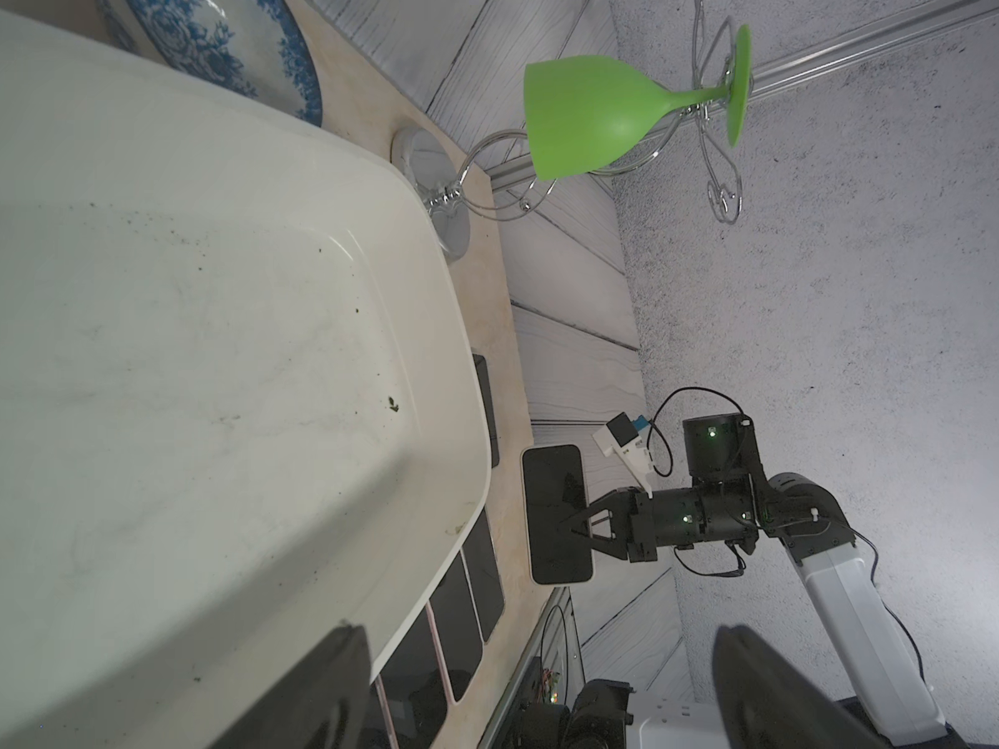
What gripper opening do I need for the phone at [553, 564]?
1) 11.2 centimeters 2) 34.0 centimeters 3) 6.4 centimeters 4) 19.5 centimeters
3
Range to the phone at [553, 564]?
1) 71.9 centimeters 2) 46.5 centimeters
2
